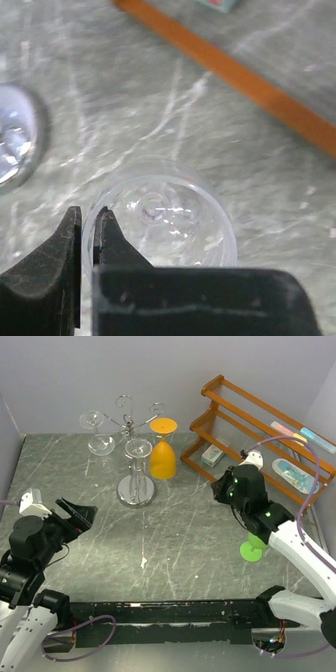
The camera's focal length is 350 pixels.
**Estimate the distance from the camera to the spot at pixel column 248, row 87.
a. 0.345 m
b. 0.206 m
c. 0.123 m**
a

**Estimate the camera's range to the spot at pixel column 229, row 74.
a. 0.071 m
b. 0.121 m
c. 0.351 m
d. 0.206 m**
c

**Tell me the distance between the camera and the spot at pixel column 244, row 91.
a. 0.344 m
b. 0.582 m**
a

